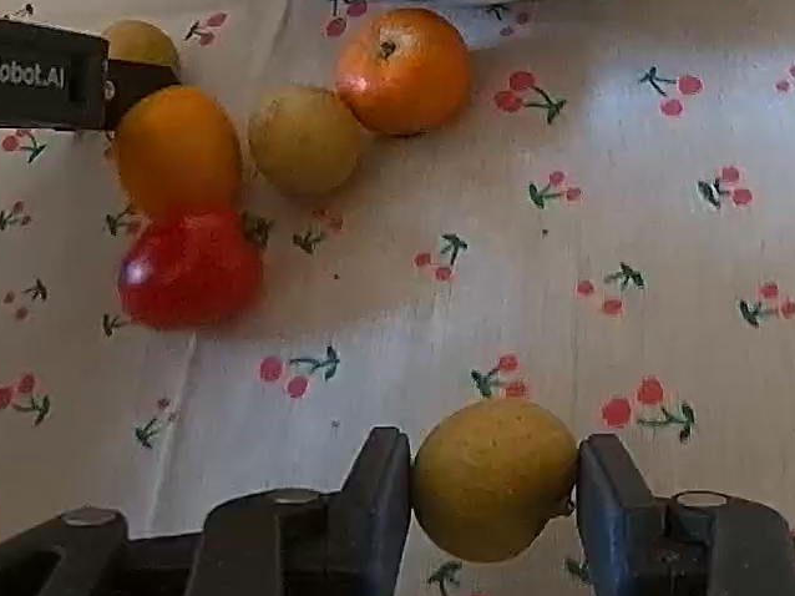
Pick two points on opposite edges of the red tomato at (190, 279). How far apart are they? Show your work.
Physical size ≈ 2.7 cm
Edge pixels: (179, 219), (199, 328)
Size in pixels = √((199 - 179)² + (328 - 219)²) = 111 px
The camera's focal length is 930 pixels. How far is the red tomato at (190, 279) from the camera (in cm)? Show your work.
Distance from the camera = focal length · physical size / size in pixels = 930 · 2.7 / 111 = 22.6 cm
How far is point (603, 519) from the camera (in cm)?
10.9
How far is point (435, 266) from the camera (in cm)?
22.3
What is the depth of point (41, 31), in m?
0.163
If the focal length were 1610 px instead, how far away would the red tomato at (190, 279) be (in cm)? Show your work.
Distance from the camera = focal length · physical size / size in pixels = 1610 · 2.7 / 111 = 39.2 cm
